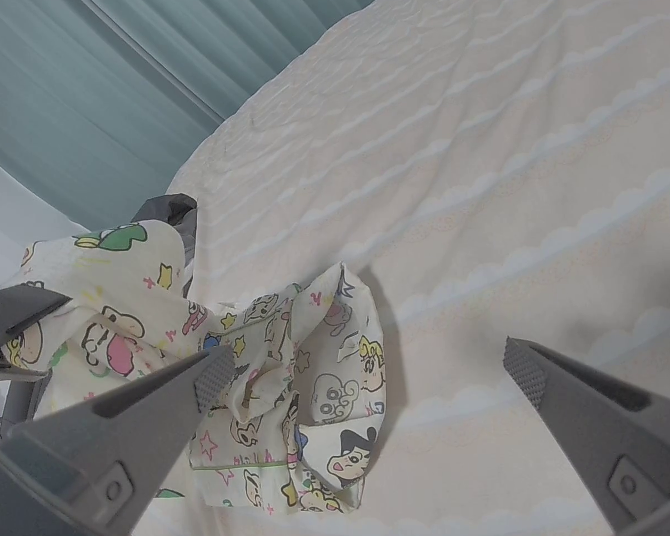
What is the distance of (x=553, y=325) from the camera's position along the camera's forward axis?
148mm

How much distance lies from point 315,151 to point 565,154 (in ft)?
1.15

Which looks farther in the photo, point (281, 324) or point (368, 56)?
point (368, 56)

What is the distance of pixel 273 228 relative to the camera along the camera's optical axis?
405 mm

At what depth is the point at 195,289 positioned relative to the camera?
473 mm

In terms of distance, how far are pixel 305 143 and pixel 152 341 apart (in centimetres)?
41.2

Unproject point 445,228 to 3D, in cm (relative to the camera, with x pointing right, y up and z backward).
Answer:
(9.0, 3.1, -22.4)

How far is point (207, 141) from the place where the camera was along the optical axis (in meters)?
1.24

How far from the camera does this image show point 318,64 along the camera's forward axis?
0.71 metres

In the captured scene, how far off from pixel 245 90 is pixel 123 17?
0.77 metres

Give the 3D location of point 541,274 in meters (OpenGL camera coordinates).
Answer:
(0.134, -0.010, -0.163)

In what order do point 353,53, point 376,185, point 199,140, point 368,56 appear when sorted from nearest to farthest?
point 376,185
point 368,56
point 353,53
point 199,140

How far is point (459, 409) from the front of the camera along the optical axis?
0.17 meters

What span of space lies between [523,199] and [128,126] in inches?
77.66

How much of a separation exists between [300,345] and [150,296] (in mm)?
131

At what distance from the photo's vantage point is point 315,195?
370mm

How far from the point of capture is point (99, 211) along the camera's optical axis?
1.86 metres

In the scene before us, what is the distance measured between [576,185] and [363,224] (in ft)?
0.64

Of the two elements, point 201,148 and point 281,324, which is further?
point 201,148

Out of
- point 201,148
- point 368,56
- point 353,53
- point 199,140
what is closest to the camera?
point 368,56

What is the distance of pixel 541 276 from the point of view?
0.16 m

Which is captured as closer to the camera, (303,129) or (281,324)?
(281,324)

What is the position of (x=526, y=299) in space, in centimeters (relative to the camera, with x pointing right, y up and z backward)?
(12.2, -2.5, -16.5)
